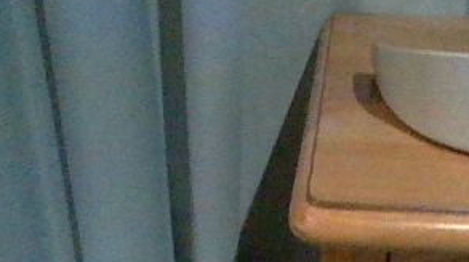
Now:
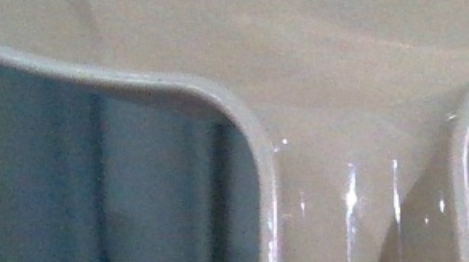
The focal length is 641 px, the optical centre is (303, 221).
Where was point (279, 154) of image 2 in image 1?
moved
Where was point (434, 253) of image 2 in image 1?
moved
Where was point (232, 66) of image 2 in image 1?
out of view
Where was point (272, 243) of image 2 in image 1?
moved
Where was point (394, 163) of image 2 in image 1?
out of view
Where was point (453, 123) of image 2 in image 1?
moved
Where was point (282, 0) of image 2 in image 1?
out of view
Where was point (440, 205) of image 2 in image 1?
moved
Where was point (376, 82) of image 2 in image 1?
out of view
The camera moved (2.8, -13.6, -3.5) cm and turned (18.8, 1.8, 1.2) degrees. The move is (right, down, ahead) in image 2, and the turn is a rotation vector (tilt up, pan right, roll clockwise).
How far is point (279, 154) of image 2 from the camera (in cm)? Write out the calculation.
Match in image 1: it moved, so can't triangulate
Estimated depth ≈ 8.5 cm
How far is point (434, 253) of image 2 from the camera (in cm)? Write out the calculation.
Match in image 1: it moved, so can't triangulate
Estimated depth ≈ 8.1 cm
